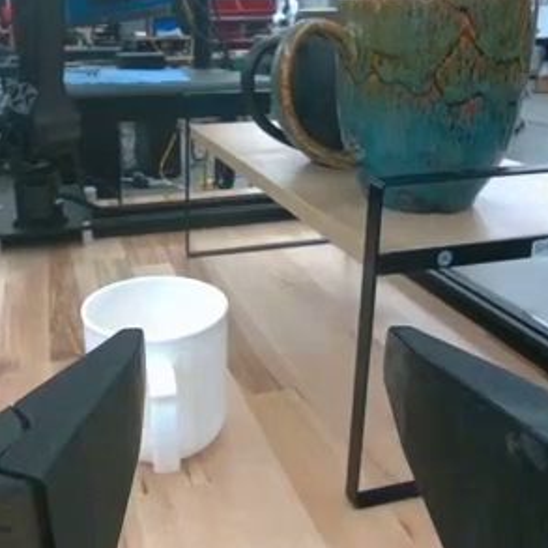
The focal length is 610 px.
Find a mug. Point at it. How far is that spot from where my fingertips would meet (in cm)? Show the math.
Where the fingertips would meet: pixel (266, 347), depth ~ 10.9 cm
Mug: pixel (432, 43), depth ~ 28.8 cm
Ahead = object depth - fingertip depth = 28.8 - 10.9 = 17.9 cm
Right of the fingertips ~ 9.7 cm
Down from the fingertips ~ -11.4 cm
Distance = sqrt(ahead**2 + right**2 + down**2) = sqrt(17.9**2 + 9.7**2 + (-11.4)**2) = 23.3 cm
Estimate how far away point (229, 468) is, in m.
0.362
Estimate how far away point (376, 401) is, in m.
0.425
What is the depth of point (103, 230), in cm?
76.4
